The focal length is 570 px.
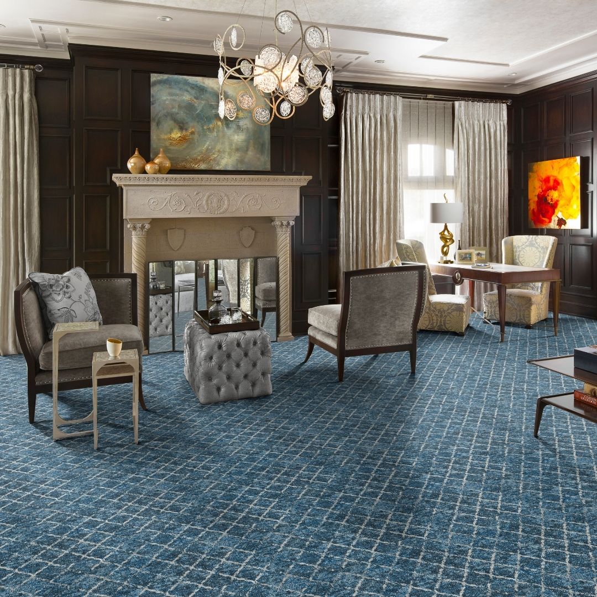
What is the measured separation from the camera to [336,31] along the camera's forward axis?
5734mm

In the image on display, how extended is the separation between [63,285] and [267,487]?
2293 millimetres

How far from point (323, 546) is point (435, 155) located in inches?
261

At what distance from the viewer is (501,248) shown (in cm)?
806

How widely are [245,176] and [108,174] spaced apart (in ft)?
4.69

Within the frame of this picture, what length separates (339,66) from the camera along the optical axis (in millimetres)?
6887

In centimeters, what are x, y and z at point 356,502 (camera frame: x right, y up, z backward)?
(28, -100, -280)

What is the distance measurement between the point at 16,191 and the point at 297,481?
181 inches

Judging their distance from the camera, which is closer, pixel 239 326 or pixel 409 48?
pixel 239 326

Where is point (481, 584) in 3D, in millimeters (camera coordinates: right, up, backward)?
(695, -1085, -2160)

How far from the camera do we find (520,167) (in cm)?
845

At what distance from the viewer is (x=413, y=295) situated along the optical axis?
5.07 meters

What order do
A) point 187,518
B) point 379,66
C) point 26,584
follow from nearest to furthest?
point 26,584 → point 187,518 → point 379,66

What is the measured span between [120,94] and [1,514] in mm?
4554

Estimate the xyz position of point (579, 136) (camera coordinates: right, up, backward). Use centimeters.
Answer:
(369, 213, -749)

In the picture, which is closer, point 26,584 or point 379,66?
point 26,584

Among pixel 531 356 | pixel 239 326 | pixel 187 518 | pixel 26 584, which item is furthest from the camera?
pixel 531 356

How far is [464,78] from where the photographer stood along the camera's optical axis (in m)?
7.80

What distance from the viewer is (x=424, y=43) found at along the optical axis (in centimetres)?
617

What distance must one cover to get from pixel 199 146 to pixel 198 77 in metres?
0.73

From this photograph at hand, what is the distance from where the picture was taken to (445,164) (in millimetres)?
8055

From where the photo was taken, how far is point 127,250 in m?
5.91

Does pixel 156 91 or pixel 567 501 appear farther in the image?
pixel 156 91
